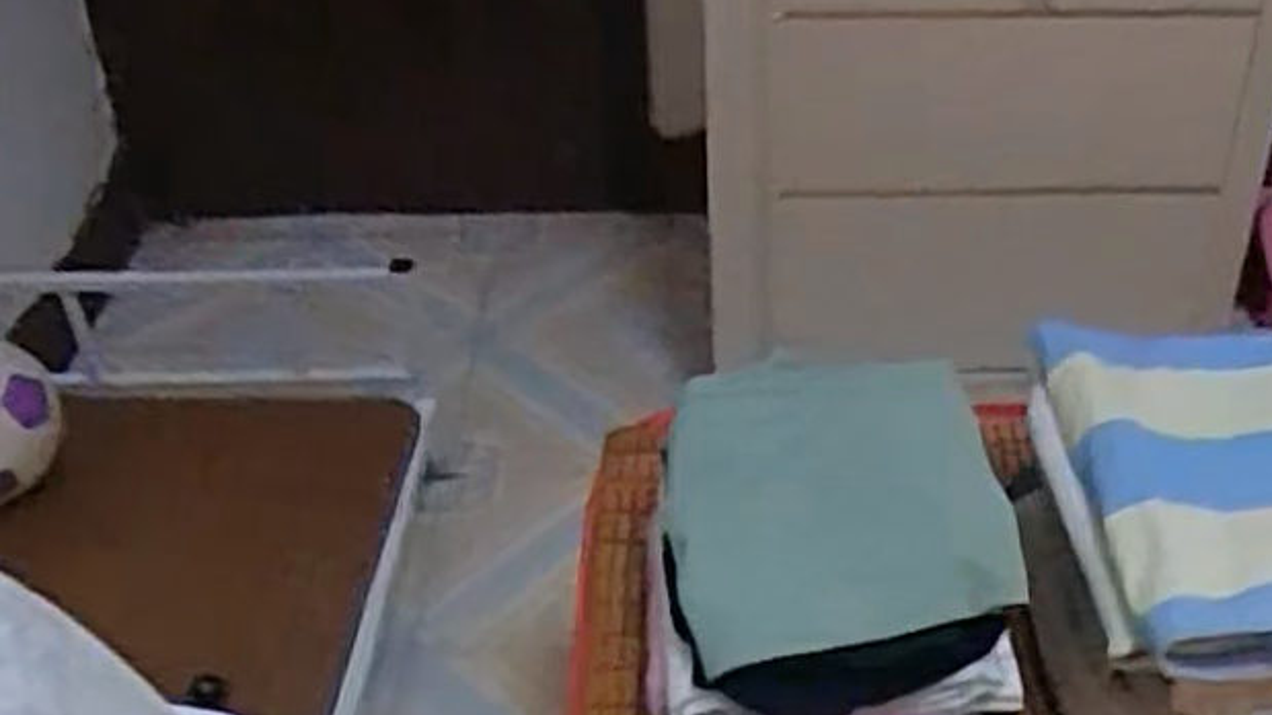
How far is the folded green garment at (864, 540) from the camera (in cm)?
97.3
